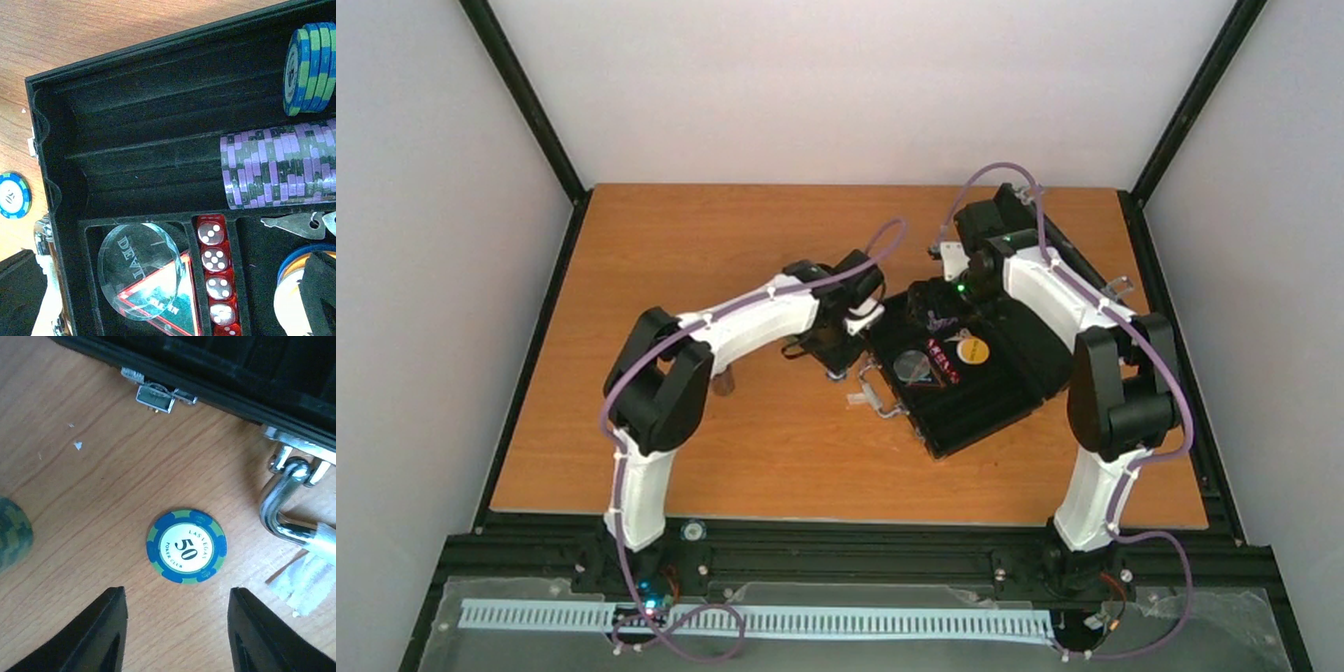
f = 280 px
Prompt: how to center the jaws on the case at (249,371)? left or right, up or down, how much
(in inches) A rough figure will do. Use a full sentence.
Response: To aim the arm at the case at (249,371), jog it 1 in right and 3 in up.

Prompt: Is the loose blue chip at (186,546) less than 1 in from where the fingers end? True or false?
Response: False

